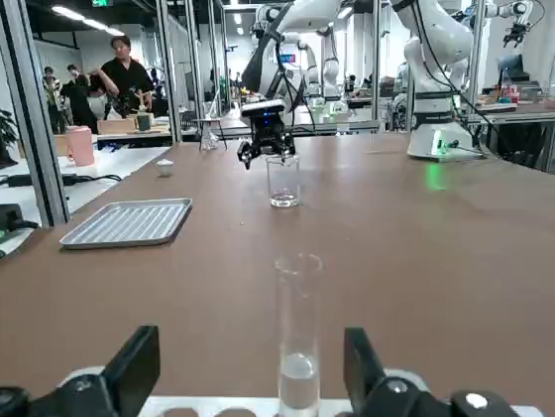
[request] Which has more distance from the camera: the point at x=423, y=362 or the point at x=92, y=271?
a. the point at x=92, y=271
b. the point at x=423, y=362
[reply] a
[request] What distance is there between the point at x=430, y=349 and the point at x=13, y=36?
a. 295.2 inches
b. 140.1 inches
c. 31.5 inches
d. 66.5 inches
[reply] c
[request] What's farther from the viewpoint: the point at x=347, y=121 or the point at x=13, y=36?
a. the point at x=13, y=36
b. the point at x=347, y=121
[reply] b
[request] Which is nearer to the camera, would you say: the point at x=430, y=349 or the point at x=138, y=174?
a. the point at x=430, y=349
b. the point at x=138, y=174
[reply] a
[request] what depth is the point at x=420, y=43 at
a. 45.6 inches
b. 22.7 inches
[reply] a
